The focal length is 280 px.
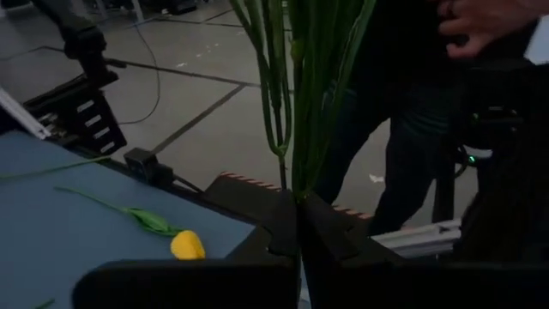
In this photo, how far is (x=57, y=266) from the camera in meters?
0.348

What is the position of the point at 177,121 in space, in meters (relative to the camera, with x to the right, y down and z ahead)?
(-0.785, -0.285, 2.215)

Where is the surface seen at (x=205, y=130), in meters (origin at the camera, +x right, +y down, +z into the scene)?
(-0.535, -0.204, 2.097)

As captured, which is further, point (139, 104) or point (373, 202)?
point (139, 104)

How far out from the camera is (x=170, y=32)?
4.273 metres

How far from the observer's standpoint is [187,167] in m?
1.763

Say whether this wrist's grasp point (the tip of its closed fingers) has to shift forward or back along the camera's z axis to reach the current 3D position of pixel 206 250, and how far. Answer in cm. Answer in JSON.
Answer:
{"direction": "forward", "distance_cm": 24.1}

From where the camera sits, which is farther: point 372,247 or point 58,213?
point 58,213

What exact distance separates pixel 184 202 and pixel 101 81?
23.09 inches

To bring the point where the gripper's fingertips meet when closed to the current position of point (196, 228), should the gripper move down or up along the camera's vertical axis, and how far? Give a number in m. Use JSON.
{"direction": "down", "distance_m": 0.079}

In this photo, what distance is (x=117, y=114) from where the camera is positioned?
236.4 centimetres

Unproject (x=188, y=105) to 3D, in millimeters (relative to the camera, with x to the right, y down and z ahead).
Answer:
(-770, -455, 2427)

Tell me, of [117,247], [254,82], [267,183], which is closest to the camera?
[117,247]

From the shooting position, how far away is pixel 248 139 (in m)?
1.961

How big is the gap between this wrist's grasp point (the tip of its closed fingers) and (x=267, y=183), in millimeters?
1491

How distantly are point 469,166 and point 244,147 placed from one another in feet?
5.151

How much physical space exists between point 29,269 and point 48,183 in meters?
0.178

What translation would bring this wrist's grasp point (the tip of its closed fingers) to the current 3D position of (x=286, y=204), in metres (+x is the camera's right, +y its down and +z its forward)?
(-0.007, -0.004, -0.019)

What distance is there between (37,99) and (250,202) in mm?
960

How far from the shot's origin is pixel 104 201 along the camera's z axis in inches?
17.00

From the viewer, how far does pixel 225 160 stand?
5.917 ft

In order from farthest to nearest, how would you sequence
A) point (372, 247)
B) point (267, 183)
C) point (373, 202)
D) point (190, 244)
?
point (267, 183) > point (373, 202) > point (190, 244) > point (372, 247)

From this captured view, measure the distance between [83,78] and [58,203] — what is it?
0.496m

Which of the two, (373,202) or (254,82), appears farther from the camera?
(254,82)

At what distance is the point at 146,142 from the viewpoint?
2022 millimetres

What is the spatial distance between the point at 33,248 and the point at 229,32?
4.154 meters

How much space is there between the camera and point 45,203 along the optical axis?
43.5cm
